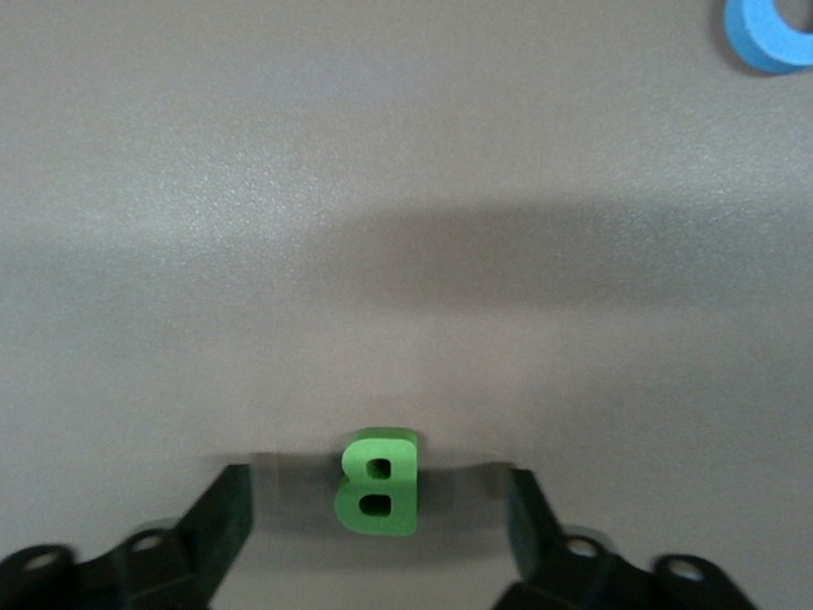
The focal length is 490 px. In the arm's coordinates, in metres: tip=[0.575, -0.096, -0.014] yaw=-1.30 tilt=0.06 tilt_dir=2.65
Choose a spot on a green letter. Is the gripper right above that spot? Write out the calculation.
Green letter: pixel (376, 498)
Going straight down, the gripper lands at: (379, 496)
Offset right in the picture ≈ 0.001 m
Offset up in the picture ≈ 0.006 m
Picture right, in the arm's axes = (cos(yaw), sin(yaw)) = (cos(-1.30), sin(-1.30)) = (0.267, -0.964)
Picture up, in the arm's axes = (-sin(yaw), cos(yaw)) = (0.964, 0.267)
Move = offset right × picture right + offset up × picture up = 0.001 × (0.267, -0.964) + 0.006 × (0.964, 0.267) = (0.006, 0.001) m
Goal = tip + move = (0.575, -0.096) + (0.006, 0.001) = (0.581, -0.095) m
Distance to move = √(0.006² + 0.001²) = 0.006 m
Lined up (within 0.02 m)? 0.006 < 0.02, so yes
